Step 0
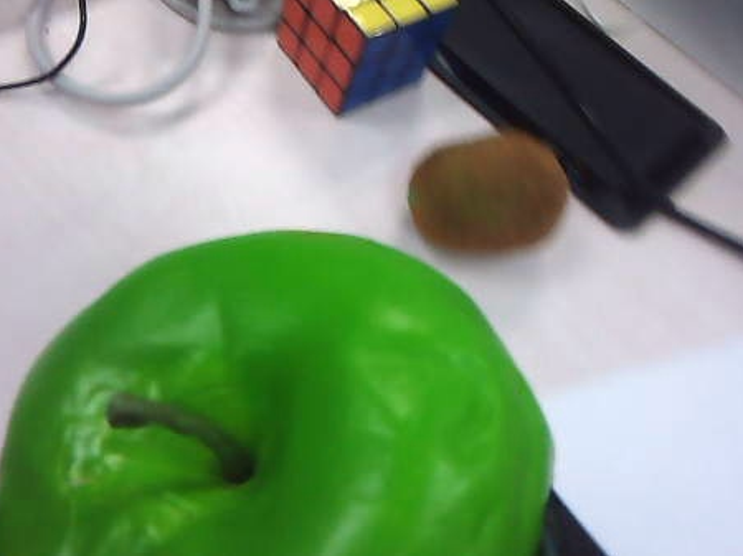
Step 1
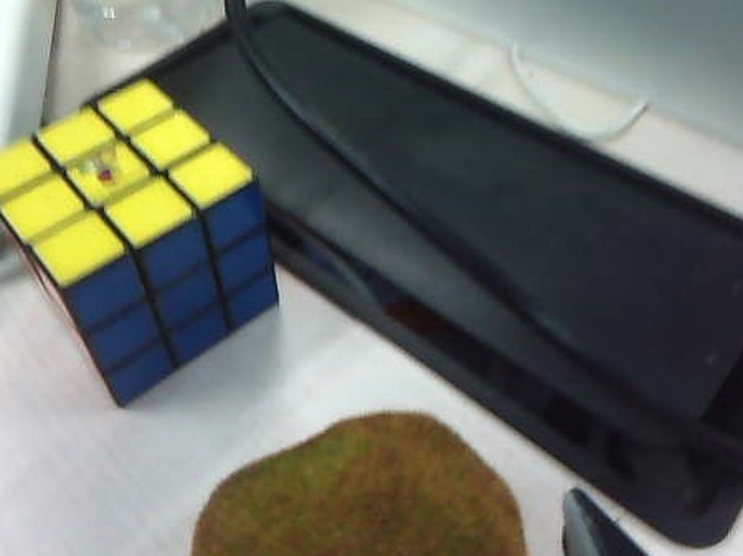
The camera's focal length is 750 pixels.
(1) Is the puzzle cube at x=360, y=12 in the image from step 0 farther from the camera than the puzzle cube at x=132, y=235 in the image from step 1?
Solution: Yes.
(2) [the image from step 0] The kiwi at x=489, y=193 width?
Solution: 6.7 cm.
